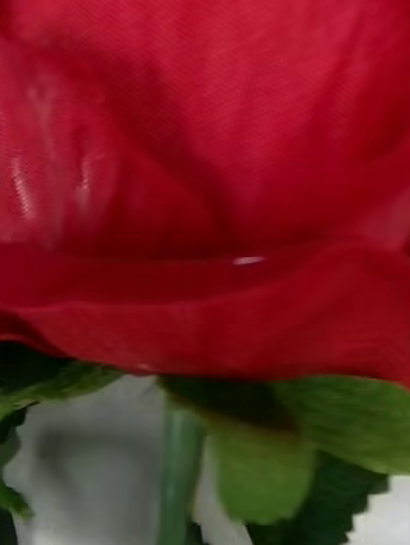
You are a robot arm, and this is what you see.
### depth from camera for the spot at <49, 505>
11.7 cm

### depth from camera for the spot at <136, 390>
11.3 cm

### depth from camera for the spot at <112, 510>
11.6 cm

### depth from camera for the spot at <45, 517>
11.8 cm

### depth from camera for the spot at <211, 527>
11.2 cm

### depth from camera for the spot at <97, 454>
11.5 cm

